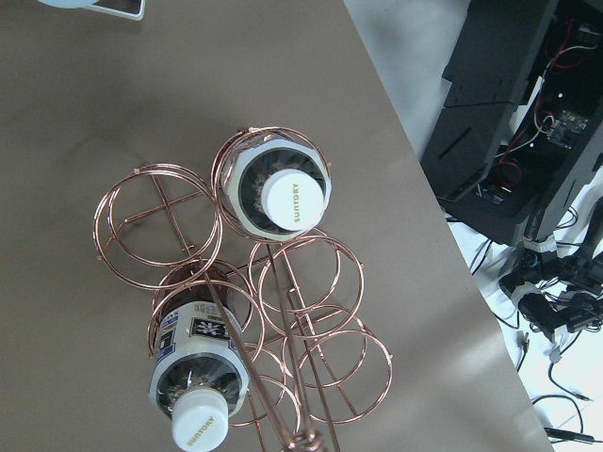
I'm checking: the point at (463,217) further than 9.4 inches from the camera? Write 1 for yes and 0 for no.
1
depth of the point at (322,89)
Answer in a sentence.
The picture puts the point at (322,89) at a depth of 16.8 inches.
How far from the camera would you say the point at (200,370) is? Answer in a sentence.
From where the picture was taken, the point at (200,370) is about 11.2 inches away.
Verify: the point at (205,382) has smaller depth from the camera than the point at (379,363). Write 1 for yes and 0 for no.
1
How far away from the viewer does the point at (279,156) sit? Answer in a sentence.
As far as I can tell, the point at (279,156) is 11.0 inches from the camera.
